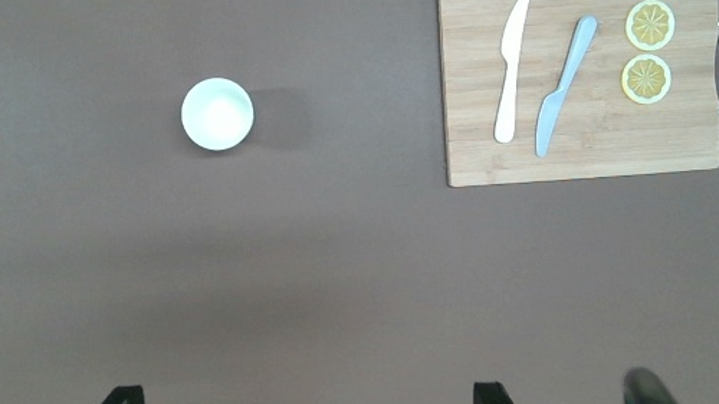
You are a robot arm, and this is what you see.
For the white cup, the width is 0.08 meters.
The distance between the lens and the white cup is 0.60 meters.
